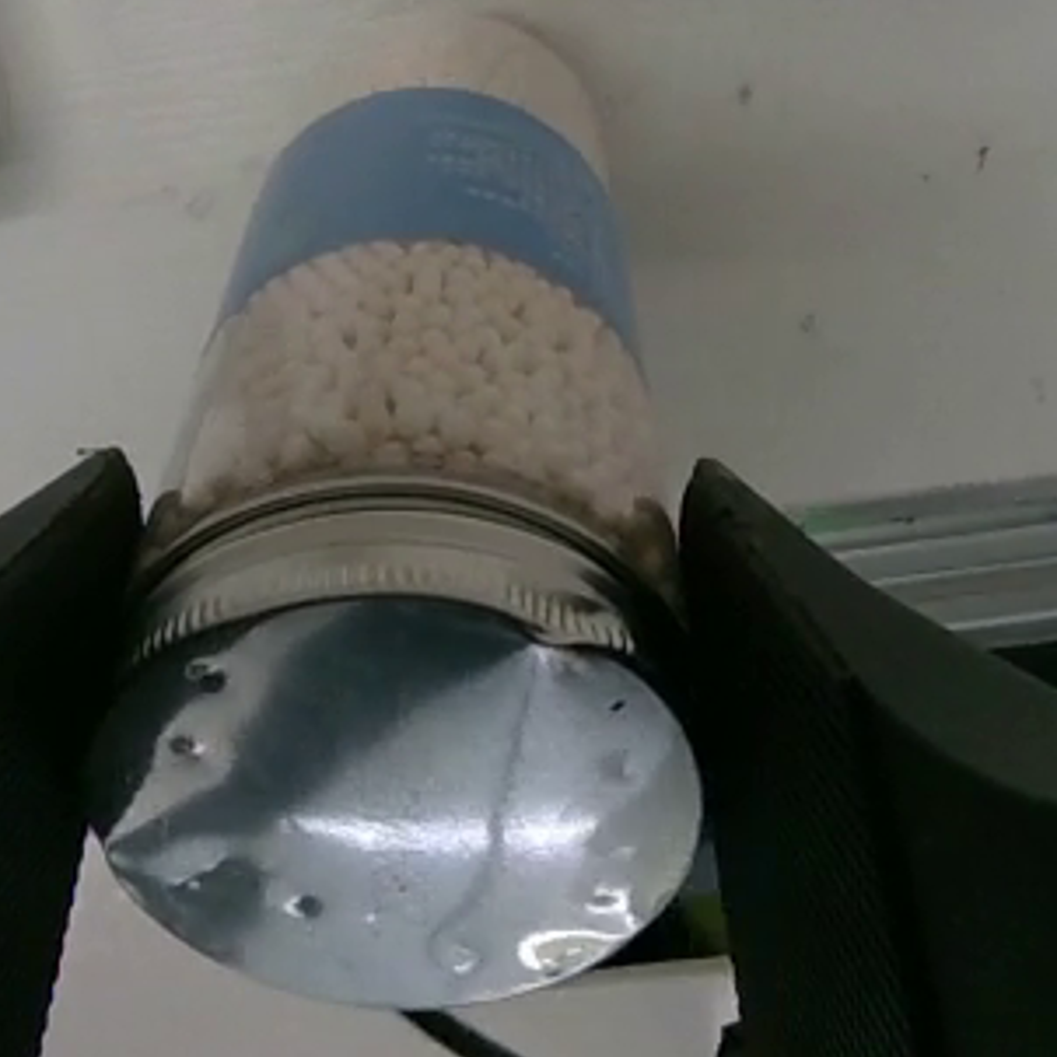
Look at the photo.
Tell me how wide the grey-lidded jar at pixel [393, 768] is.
A grasp on the grey-lidded jar at pixel [393, 768] requires a jaw opening of about 5 cm.

